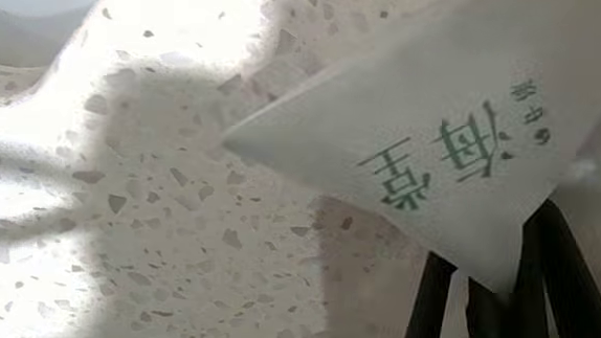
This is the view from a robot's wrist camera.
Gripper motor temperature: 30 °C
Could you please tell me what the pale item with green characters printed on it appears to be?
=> It appears to be a white paper or cloth-like sheet or packet with green Chinese-style characters on it.
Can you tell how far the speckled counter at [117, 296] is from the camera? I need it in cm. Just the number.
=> 15.9
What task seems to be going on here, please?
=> Gripping or handling a printed white item
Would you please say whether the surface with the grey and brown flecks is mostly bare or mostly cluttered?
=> The flecked surface is mostly bare.
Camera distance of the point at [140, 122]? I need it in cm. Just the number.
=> 13.2
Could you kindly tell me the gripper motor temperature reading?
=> 30 °C
